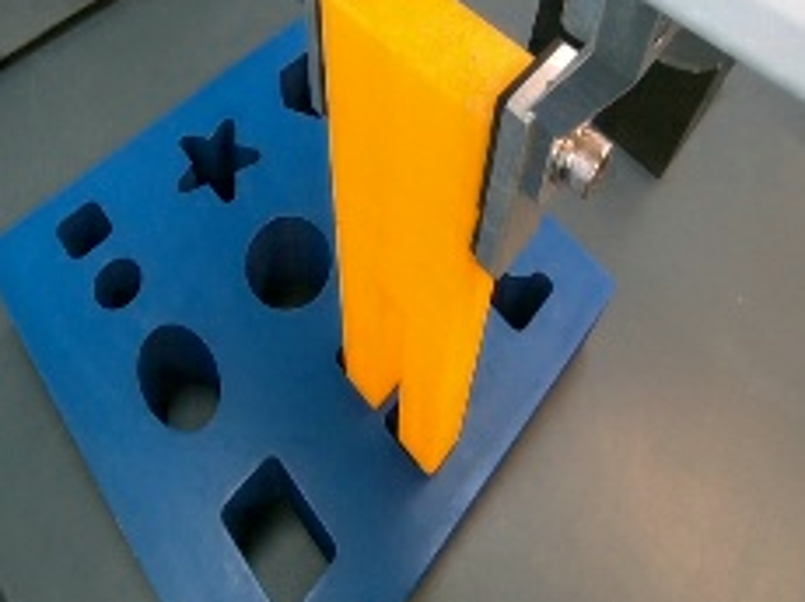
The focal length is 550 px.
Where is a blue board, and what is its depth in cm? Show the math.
Location: (194, 267)
Endpoints: (45, 203), (460, 519)
Size in the image = sqrt((460 - 45)^2 + (519 - 203)^2) = 522 px
Physical size ≈ 23.1 cm
Depth = focal length * physical size / size in the image = 550 * 23.1 / 522 = 24.3 cm
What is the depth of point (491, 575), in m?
0.258
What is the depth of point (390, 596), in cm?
20.9
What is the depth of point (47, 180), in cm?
34.2
